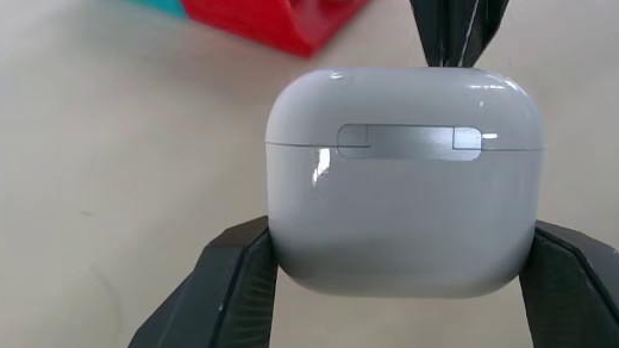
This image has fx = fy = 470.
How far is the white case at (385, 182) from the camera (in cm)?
8.7
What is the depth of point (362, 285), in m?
0.092
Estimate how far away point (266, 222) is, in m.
0.095
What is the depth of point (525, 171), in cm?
8.4
